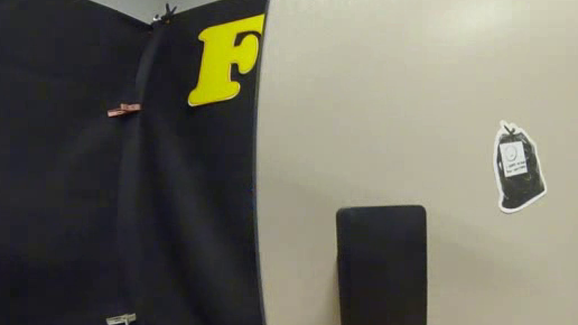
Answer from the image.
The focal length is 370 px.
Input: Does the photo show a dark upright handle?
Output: yes
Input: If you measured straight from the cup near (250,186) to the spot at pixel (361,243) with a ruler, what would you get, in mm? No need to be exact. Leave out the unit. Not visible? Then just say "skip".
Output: skip
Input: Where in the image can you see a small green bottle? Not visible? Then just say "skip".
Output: skip
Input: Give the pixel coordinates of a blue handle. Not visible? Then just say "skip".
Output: skip
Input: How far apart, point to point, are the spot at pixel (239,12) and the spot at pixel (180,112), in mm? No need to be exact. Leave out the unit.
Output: 360
